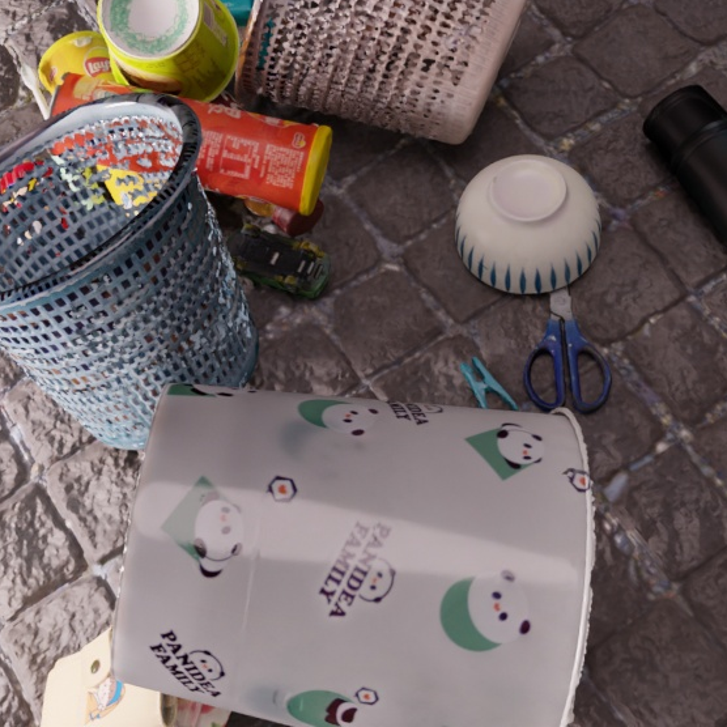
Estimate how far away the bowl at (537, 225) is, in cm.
95.0
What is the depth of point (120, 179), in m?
1.00
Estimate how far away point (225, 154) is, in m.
0.91
